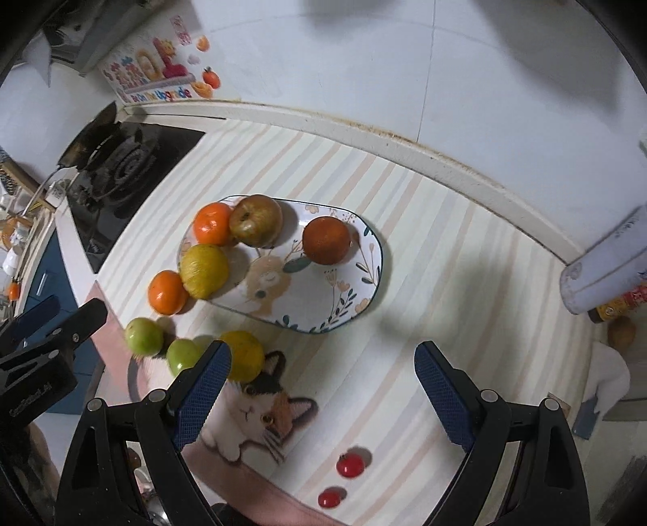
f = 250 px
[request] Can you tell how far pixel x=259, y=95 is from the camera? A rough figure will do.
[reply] 15 inches.
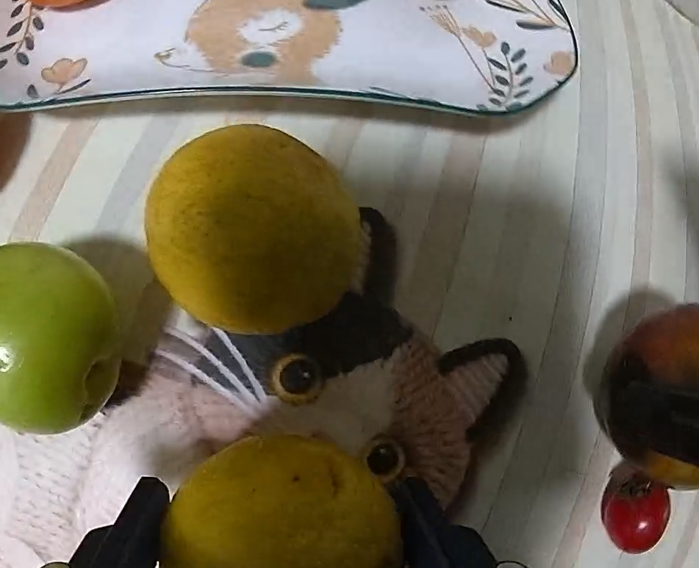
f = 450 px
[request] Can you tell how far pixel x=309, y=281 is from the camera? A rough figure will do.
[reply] 4 inches.
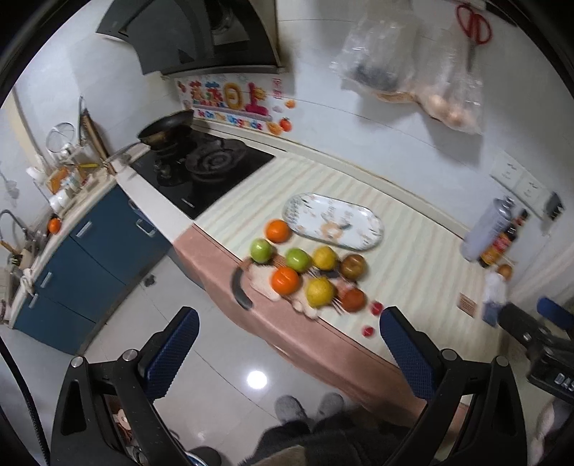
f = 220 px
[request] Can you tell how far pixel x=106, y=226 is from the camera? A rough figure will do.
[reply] 36 inches.
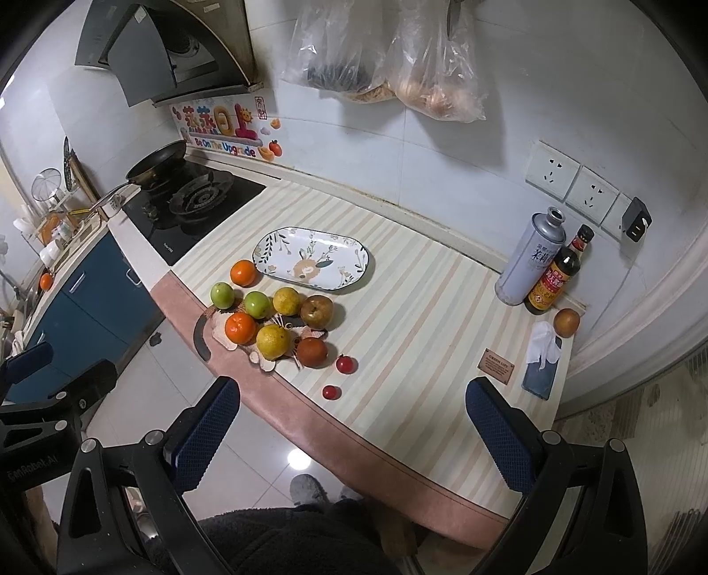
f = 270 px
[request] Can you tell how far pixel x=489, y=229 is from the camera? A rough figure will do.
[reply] 22 inches.
